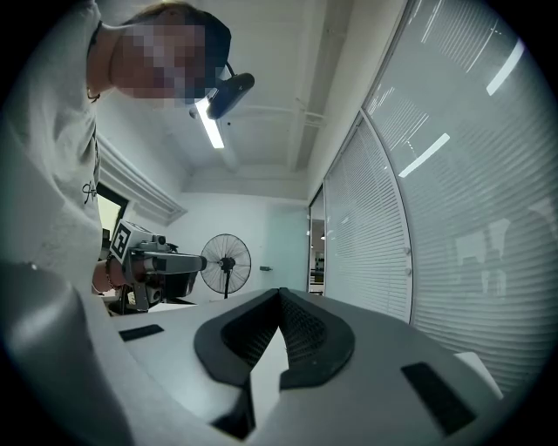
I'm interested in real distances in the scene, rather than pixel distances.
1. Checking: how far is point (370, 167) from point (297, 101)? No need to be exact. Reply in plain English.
Looks like 6 feet.
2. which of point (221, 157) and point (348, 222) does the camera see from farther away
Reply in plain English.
Point (221, 157), by depth.
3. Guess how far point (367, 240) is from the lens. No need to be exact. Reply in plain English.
About 3 feet.
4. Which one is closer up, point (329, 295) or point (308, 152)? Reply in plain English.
The nearer one is point (329, 295).
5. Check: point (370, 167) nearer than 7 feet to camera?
Yes.
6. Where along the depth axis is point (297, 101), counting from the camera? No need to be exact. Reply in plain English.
It's 5 feet away.
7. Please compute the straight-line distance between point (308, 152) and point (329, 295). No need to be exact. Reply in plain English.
9 feet
